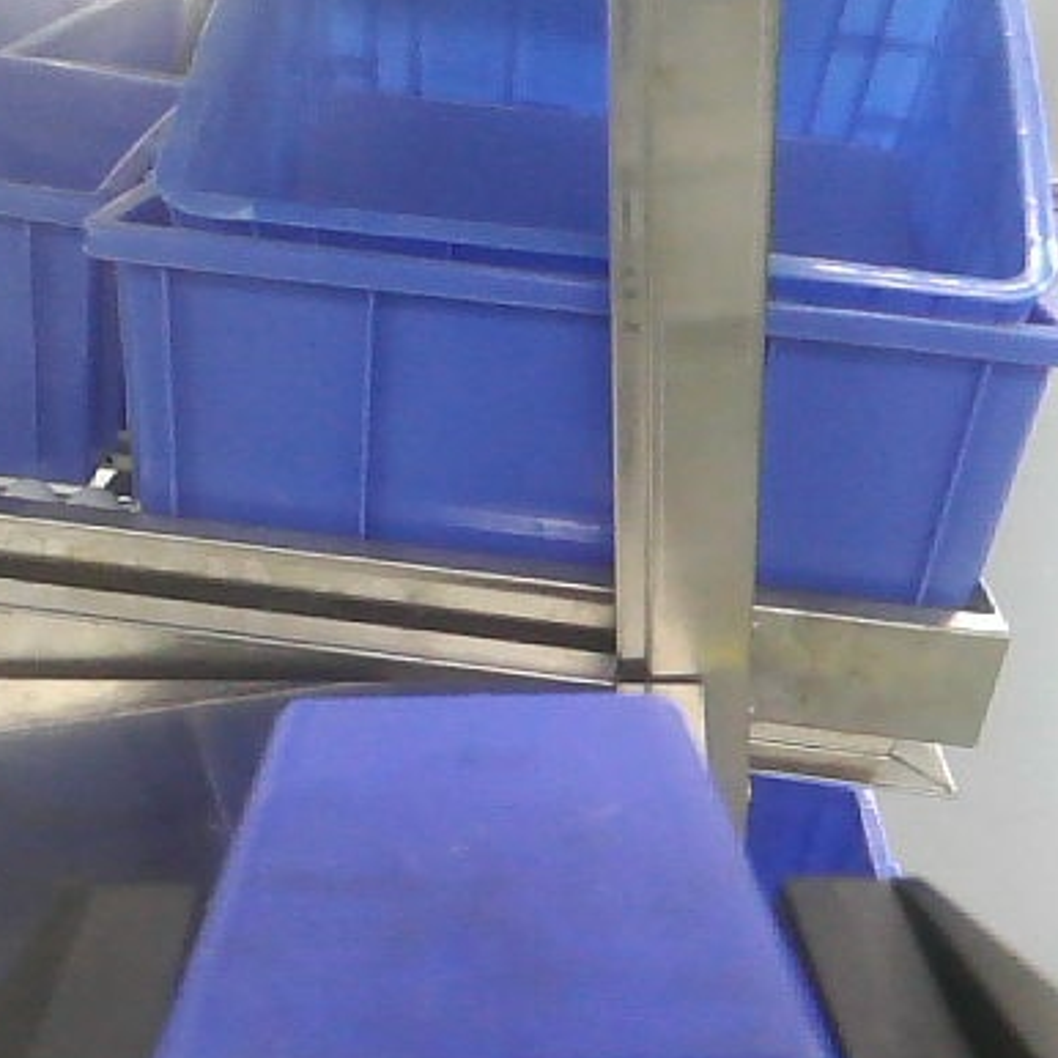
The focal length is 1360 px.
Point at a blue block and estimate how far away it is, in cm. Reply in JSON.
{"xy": [500, 1048], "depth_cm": 7.9}
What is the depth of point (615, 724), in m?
0.12
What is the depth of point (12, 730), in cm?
63.0
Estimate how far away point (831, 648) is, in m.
0.68
